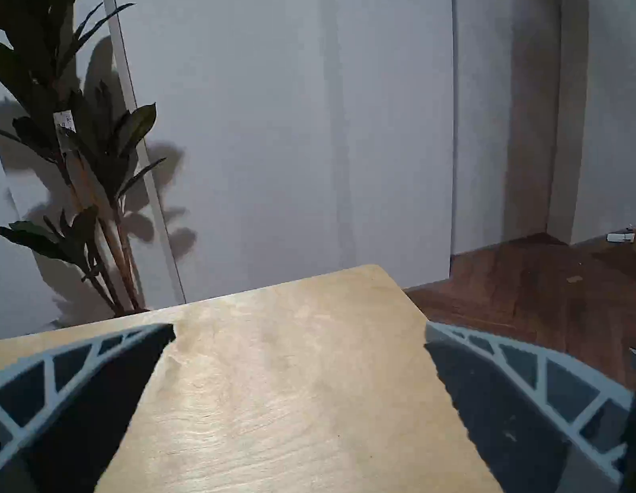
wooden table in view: True
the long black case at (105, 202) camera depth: Not found
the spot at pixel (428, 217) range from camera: 1.78 metres
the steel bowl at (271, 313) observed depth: No steel bowl in this image
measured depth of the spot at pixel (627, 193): 2.09 metres
